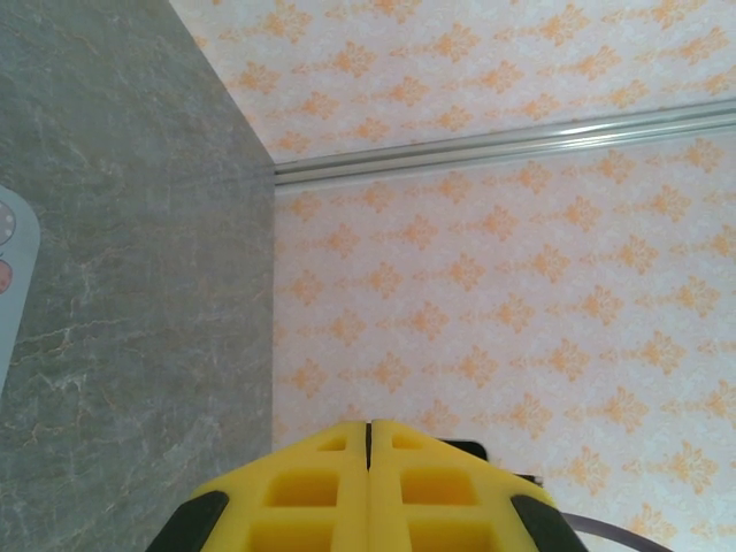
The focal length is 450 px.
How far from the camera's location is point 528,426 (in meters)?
0.607

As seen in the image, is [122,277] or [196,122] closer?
[122,277]

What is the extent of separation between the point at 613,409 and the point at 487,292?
22.6 cm

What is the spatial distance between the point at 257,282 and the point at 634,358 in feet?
1.700

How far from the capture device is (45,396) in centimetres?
25.8

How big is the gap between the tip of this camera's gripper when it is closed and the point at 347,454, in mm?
19

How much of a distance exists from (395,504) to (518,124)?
0.722m

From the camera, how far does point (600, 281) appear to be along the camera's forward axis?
64.4 centimetres

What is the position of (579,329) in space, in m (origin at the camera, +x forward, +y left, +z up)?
(0.632, -0.304, -0.073)

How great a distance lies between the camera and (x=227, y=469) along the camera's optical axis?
0.463 meters

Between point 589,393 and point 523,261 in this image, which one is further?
point 523,261

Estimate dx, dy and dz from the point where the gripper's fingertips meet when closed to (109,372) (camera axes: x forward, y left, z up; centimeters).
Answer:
(21.7, 17.6, -3.1)

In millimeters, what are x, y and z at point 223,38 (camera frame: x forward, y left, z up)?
(507, 157, 270)

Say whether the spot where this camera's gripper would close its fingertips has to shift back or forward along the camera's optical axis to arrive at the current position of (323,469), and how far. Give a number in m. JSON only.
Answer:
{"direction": "back", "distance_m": 0.022}

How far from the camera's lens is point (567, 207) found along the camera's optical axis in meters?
0.682

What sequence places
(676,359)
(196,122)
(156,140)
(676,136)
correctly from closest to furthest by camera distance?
1. (156,140)
2. (196,122)
3. (676,359)
4. (676,136)

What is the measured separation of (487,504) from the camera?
6.1 centimetres

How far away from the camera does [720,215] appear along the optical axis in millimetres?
642

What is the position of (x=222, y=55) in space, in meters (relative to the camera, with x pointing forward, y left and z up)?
(0.530, 0.165, 0.261)

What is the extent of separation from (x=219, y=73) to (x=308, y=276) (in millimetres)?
315

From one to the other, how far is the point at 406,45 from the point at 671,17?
30.2 centimetres

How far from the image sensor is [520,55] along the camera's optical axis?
1.839 ft

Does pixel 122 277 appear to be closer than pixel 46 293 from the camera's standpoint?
No

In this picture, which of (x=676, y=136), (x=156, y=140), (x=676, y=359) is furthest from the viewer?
(x=676, y=136)

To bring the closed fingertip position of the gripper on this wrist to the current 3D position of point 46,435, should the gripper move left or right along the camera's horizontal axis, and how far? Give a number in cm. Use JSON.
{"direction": "left", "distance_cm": 18.2}

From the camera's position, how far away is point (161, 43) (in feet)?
1.376

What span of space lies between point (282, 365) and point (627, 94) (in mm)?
635
